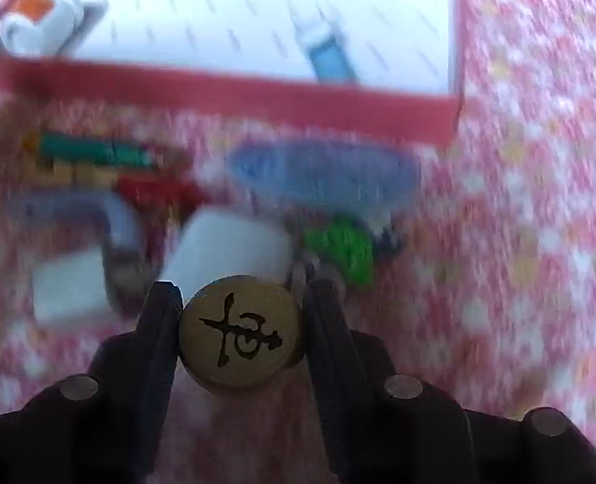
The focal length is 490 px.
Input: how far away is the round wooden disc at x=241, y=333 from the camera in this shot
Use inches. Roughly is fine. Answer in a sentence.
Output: From the lens, the round wooden disc at x=241, y=333 is about 4 in away.
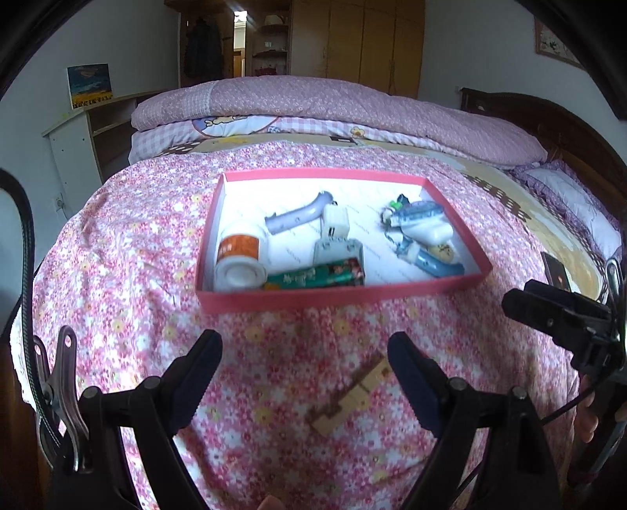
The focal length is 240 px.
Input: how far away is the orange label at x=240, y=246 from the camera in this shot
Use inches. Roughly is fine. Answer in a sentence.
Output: From the lens, the orange label at x=240, y=246 is about 7 in away.
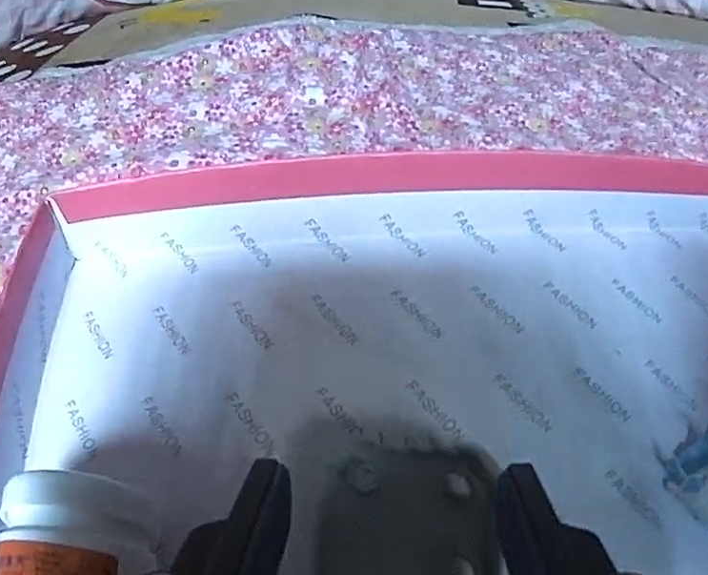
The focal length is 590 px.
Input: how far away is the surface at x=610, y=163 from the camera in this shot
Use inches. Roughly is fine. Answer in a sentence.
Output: From the lens, the surface at x=610, y=163 is about 8 in away.
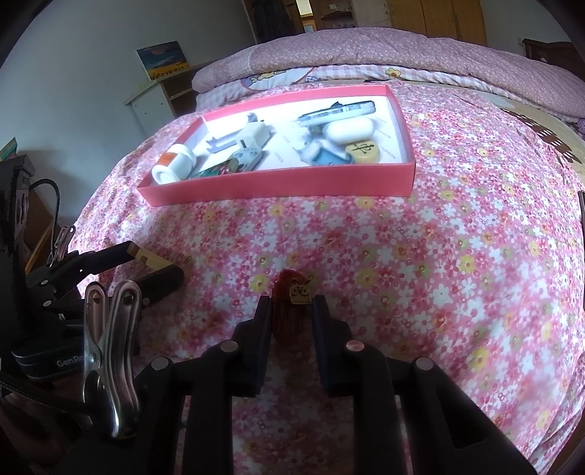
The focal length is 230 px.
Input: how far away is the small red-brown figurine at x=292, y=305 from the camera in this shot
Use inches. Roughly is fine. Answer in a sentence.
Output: From the lens, the small red-brown figurine at x=292, y=305 is about 5 in away.
